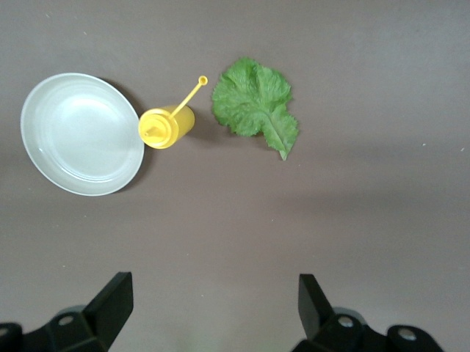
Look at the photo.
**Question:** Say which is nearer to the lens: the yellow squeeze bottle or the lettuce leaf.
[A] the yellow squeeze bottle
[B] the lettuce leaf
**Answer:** A

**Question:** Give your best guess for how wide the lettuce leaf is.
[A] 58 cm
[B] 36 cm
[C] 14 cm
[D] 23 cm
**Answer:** C

